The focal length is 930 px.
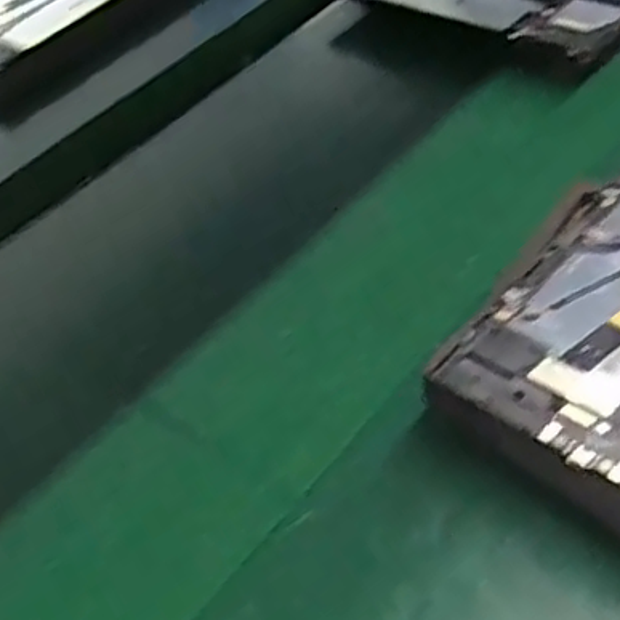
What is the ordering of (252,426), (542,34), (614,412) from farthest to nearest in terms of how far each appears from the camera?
(542,34) > (252,426) > (614,412)

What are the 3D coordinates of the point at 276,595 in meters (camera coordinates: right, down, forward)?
(-0.014, 0.120, 0.396)

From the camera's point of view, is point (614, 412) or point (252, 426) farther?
point (252, 426)

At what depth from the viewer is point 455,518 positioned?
1.360ft

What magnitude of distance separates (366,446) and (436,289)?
0.384 feet

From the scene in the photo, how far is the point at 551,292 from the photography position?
434 millimetres

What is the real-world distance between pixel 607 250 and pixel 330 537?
0.190m

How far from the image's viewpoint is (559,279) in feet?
1.436

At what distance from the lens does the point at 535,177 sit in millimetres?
627

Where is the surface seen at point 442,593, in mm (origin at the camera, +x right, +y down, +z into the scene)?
(55, 118, 391)

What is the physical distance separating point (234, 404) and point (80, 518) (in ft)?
0.305

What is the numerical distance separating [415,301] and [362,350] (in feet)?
0.157

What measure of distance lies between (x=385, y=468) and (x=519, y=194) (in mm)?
252

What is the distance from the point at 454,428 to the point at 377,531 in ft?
0.205

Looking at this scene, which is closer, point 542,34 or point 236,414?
point 236,414

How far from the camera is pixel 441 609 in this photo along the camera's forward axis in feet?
1.267

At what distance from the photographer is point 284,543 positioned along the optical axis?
16.45 inches

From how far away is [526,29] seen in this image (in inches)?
25.14

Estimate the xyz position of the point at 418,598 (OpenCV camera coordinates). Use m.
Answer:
(0.046, 0.120, 0.393)

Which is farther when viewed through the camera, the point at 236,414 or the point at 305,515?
the point at 236,414

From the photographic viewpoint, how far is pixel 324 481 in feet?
1.447

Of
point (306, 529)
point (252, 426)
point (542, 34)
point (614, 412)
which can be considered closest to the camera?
point (614, 412)

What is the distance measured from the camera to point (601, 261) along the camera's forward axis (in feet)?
1.456
